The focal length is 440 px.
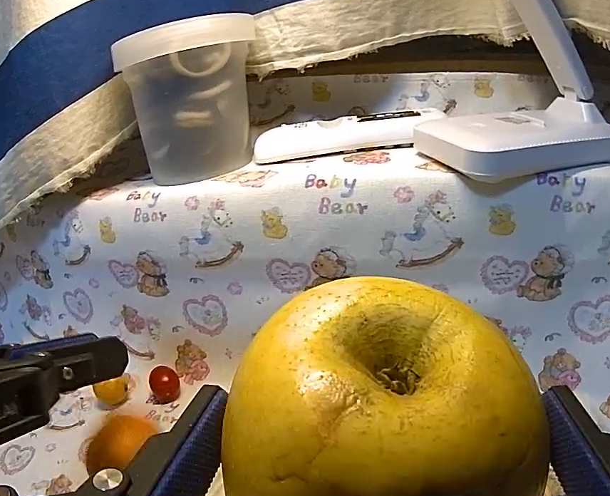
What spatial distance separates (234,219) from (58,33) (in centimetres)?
18.8

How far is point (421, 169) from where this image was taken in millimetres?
238

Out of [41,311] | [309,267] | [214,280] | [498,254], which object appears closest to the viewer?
[498,254]

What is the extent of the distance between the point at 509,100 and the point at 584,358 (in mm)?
201

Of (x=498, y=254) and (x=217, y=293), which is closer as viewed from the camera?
(x=498, y=254)

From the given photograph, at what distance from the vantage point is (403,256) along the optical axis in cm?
24.8

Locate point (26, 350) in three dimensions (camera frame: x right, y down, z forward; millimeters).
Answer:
(-119, 40, 152)

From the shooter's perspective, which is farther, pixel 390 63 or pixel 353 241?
pixel 390 63

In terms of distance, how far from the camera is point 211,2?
0.305 m

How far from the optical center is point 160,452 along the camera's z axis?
0.084 metres

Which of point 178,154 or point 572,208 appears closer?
point 572,208

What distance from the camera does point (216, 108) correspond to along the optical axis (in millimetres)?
277

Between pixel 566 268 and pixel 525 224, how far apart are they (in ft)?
0.130

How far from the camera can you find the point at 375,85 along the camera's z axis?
32.9cm

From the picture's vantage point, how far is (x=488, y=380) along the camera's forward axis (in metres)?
0.086

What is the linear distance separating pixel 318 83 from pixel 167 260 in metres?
0.184

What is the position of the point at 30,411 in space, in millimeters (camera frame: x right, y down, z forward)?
(-87, 47, 109)

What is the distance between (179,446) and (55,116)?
268 mm

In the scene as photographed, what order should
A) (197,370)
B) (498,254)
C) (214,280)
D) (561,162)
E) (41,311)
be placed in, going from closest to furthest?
(561,162) → (498,254) → (214,280) → (197,370) → (41,311)

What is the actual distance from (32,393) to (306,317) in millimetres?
92

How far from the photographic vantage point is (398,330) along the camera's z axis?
100 millimetres

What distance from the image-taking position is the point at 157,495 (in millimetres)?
71

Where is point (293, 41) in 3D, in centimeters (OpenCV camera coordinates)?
(-1.3, -14.1, 27.8)
